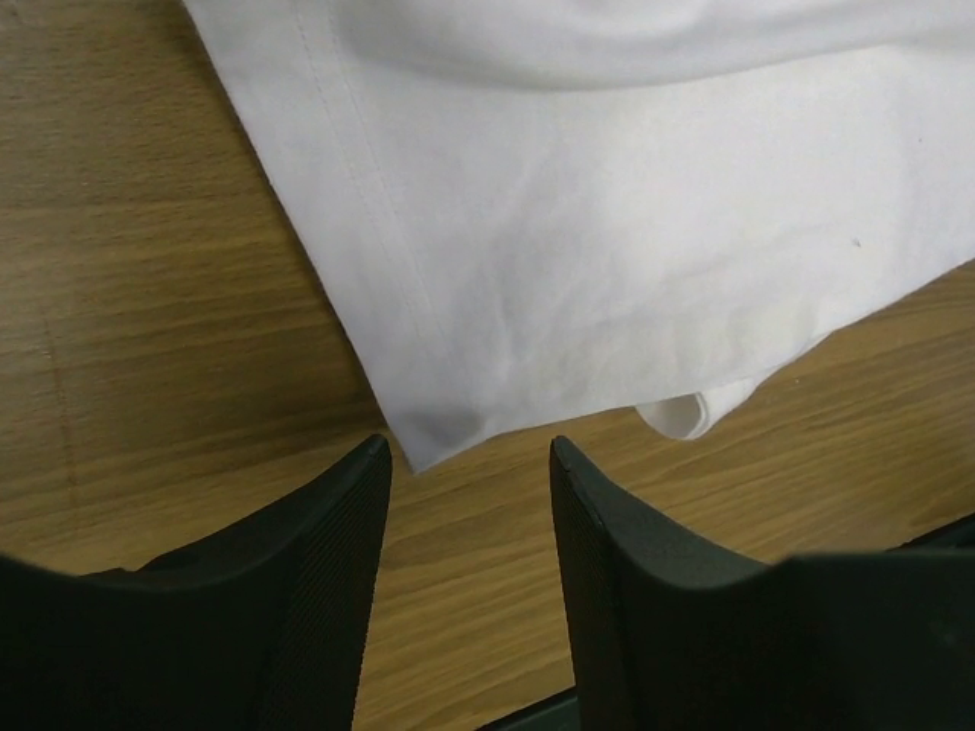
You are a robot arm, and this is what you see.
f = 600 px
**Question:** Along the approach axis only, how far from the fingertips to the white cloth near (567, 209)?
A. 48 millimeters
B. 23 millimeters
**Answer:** A.

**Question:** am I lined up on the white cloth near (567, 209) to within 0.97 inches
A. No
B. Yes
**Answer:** A.

